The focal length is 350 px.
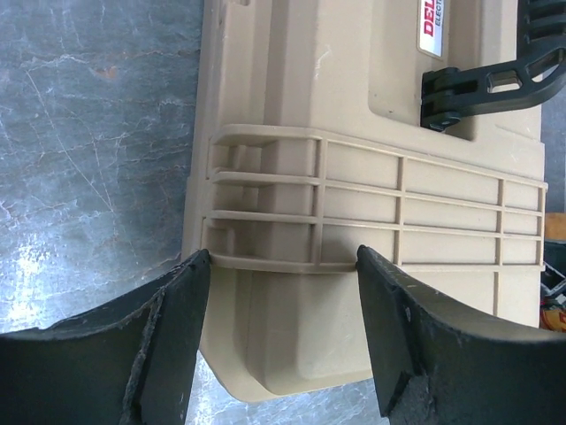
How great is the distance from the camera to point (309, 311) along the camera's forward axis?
14.3 cm

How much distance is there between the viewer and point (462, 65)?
215 mm

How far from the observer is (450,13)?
22.5 centimetres

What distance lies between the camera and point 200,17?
1.114 ft

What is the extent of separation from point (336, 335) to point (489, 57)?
0.19m

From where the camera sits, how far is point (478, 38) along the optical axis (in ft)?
0.69

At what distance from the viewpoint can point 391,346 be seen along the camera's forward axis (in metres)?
0.10

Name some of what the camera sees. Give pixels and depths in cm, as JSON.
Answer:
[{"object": "toolbox", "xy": [354, 88], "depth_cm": 15.4}]

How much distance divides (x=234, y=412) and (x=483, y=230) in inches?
11.79

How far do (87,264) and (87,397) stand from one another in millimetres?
266

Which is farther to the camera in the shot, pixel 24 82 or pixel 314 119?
pixel 24 82

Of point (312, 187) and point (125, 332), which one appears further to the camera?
point (312, 187)

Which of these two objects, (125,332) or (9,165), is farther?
(9,165)

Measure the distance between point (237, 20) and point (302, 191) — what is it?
85 millimetres

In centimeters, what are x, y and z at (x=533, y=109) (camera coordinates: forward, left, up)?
(22.6, -16.2, 6.9)

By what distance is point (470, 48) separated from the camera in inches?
8.37

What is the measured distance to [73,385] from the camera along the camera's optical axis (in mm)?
56

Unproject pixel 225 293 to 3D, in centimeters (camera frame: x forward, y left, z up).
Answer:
(15.3, 2.8, -3.5)
